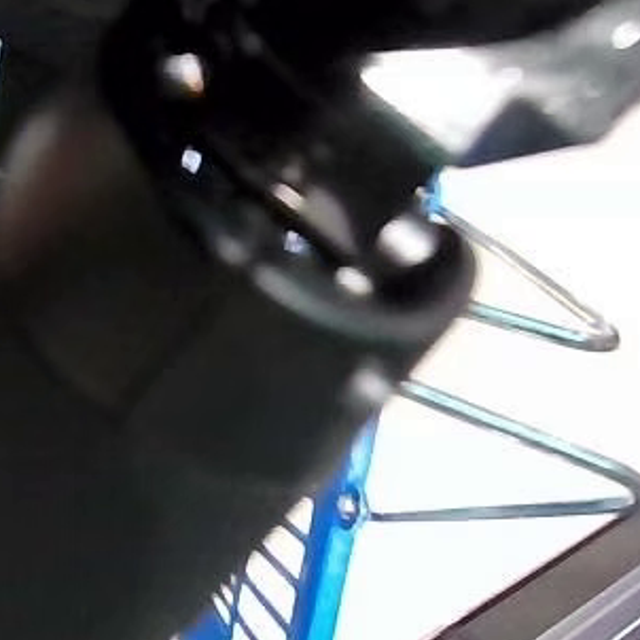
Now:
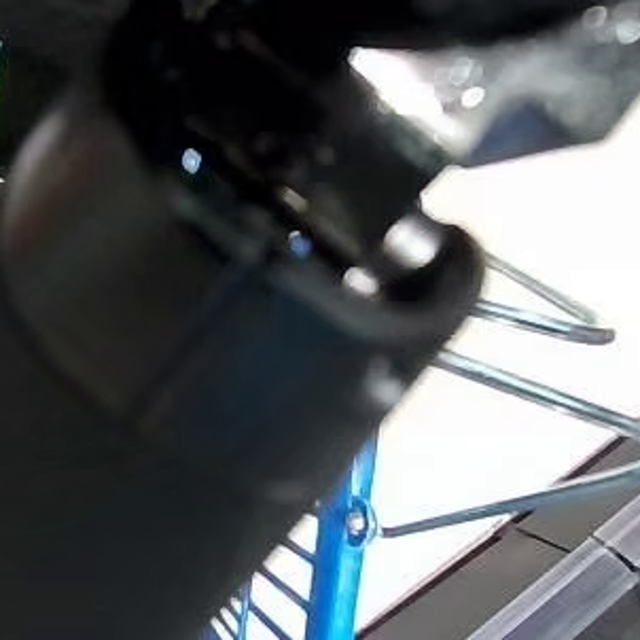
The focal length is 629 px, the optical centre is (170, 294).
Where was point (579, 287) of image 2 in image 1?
[535, 414]
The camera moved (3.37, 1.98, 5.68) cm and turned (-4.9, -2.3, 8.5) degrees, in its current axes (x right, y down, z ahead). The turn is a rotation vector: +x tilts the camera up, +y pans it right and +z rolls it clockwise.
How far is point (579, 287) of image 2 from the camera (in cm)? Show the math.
In image 1: (535, 414)
Lens distortion: small
Corrected for the turn = (535, 414) rotated by (4.9, 2.3, -8.5) degrees = (576, 304)
Shift in y = 304 - 287 = 17 px
Pixels from centre = 304 - 294 = 10 px
Depth = (focal length * move down - pixels from centre * move ahead) / shift = (629 * 1.98 - 10 * 5.68) / 17 = (1245.42 - 56.8) / 17 = 1188.62 / 17 = 69.9 cm
